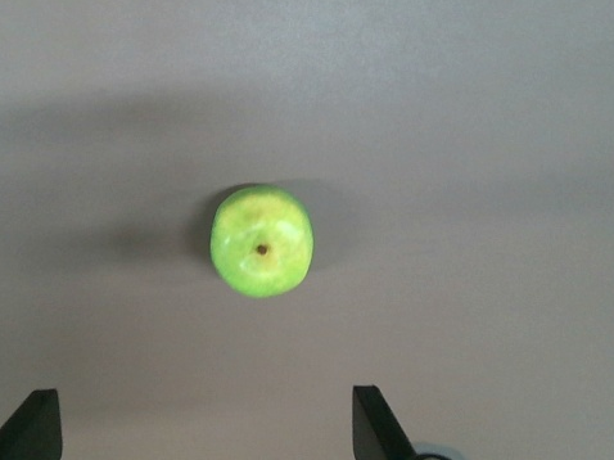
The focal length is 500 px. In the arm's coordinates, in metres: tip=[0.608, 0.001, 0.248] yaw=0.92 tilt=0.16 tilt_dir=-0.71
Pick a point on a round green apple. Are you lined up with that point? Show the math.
Round green apple: at (260, 233)
Going straight down, the gripper lands at: (223, 227)
Gap right in the picture ≈ 0.025 m
Gap up in the picture ≈ -0.003 m
Picture right, in the arm's axes = (cos(yaw), sin(yaw)) = (cos(0.92), sin(0.92)) = (0.606, 0.796)
Picture up, in the arm's axes = (-sin(yaw), cos(yaw)) = (-0.796, 0.606)
Move = gap right · picture right + gap up · picture up = 0.025 · (0.606, 0.796) + (-0.003) · (-0.796, 0.606) = (0.018, 0.018) m
Target = tip + move = (0.608, 0.001) + (0.018, 0.018) = (0.626, 0.019) m
Distance to move = √(0.018² + 0.018²) = 0.025 m
Lined up (within 0.02 m)? 0.025 ≥ 0.02, so no
